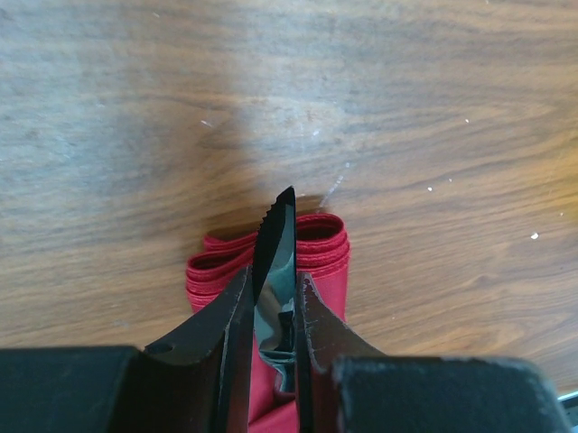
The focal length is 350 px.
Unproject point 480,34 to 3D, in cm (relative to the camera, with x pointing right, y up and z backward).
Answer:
(7.8, 7.7, -14.6)

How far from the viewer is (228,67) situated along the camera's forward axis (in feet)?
0.42

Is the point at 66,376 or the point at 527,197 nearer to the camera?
the point at 66,376

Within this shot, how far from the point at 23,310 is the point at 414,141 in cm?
19.8

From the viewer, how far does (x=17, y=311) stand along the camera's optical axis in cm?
16.0

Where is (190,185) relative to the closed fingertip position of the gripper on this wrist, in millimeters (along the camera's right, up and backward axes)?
(-36, 39, 0)

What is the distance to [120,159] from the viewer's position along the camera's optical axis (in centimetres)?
13.5

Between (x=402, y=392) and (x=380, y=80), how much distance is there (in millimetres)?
138

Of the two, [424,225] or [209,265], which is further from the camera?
[424,225]

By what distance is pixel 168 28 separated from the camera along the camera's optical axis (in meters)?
0.12

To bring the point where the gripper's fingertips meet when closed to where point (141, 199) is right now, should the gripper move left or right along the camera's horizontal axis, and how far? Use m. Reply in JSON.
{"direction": "left", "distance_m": 0.056}

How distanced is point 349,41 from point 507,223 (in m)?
0.16

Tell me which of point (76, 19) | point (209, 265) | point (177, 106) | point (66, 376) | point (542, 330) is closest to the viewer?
point (66, 376)

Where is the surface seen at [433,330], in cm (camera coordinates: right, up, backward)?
(10.5, -8.4, -26.6)

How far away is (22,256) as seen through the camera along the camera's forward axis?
0.15 metres

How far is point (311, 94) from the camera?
0.14 meters

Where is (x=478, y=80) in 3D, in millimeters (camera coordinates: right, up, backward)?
(83, 63, -157)

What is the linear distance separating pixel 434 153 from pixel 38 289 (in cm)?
19.6

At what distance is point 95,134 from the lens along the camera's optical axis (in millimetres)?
127

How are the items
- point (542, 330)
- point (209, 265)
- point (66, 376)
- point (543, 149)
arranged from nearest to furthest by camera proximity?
point (66, 376)
point (209, 265)
point (543, 149)
point (542, 330)

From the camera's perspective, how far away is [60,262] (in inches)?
5.97

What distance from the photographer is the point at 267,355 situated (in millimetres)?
146

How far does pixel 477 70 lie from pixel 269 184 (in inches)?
4.13

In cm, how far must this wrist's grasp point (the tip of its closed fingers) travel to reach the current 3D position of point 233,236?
3.4

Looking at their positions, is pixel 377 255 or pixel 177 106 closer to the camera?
pixel 177 106

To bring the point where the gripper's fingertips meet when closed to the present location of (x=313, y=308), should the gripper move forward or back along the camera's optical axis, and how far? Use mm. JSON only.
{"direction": "back", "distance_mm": 49}

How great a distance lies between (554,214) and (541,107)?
0.09 meters
